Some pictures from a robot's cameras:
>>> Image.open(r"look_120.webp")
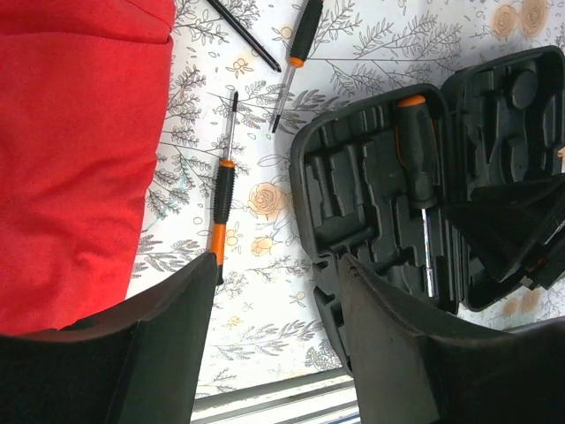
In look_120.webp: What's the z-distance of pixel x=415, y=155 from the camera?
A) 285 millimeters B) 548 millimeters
A)
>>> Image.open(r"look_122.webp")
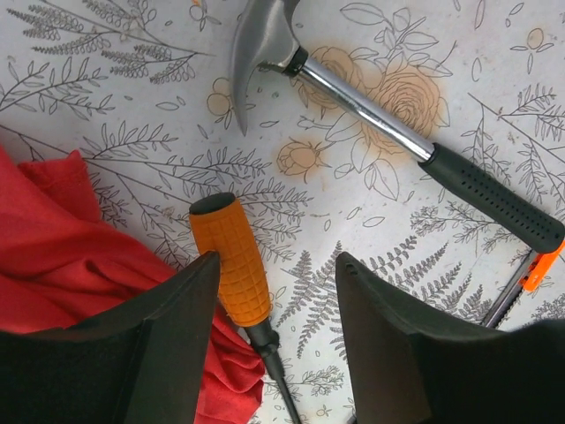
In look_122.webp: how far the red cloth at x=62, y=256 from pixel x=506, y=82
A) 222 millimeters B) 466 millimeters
A)
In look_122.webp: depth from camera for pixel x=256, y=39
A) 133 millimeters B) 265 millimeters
A)
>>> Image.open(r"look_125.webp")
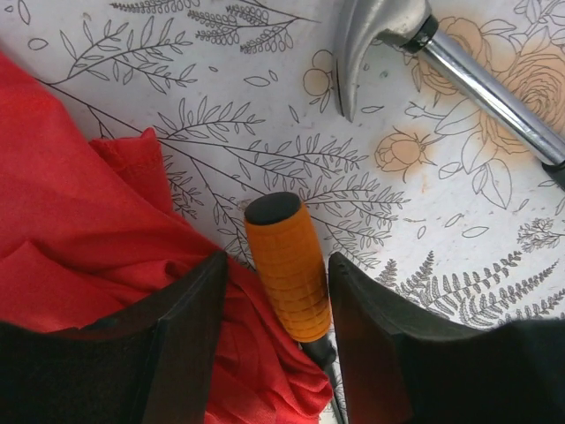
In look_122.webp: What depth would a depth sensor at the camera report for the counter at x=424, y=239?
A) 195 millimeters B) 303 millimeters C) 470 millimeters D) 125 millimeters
A)
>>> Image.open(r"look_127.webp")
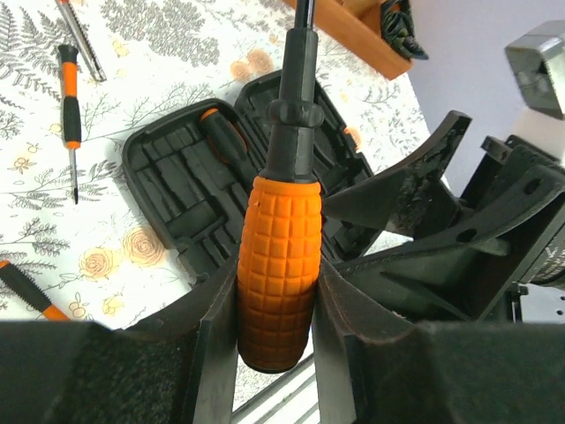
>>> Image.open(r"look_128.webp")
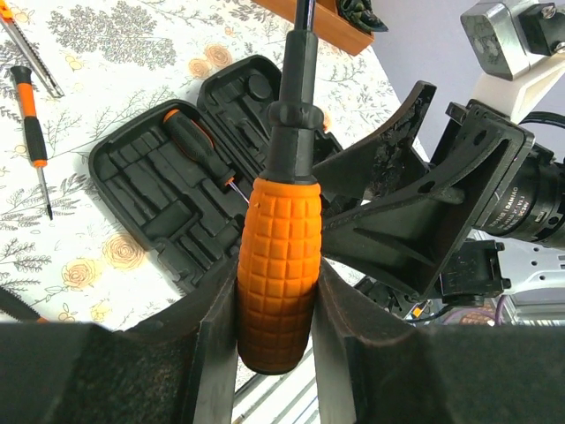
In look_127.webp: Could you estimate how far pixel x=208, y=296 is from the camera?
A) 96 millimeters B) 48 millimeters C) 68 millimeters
A)
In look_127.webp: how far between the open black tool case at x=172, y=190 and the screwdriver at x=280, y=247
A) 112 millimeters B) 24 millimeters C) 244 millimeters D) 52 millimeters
C)
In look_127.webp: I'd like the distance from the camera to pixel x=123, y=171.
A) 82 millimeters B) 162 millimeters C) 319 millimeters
C)
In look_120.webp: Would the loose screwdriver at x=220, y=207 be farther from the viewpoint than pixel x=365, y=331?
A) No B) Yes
B)
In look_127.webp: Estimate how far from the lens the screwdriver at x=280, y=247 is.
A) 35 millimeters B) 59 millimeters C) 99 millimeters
C)
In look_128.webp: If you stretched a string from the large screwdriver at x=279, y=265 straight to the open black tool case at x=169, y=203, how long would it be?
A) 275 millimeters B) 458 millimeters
A)
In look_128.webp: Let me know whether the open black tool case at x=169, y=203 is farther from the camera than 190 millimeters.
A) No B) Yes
B)
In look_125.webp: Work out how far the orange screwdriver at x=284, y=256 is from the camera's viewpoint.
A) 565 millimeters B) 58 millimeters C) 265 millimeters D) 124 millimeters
D)
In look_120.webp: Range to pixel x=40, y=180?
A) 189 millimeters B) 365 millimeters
A)
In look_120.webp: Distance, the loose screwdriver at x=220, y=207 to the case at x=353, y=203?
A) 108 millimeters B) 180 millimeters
A)
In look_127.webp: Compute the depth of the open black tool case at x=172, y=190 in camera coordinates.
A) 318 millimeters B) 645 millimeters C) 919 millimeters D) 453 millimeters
A)
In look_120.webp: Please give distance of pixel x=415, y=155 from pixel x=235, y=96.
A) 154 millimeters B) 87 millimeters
A)
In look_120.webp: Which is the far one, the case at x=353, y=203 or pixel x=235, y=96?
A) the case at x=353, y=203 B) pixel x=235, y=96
A)
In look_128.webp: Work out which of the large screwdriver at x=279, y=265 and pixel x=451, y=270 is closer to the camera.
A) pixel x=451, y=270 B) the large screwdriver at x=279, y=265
B)
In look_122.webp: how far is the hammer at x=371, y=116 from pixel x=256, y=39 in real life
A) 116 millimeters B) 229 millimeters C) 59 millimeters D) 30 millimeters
C)
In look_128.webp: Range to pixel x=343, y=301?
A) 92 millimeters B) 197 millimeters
A)
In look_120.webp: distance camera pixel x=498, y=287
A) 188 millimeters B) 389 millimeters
B)
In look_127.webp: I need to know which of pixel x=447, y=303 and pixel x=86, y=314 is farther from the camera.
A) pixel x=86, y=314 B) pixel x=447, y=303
A)
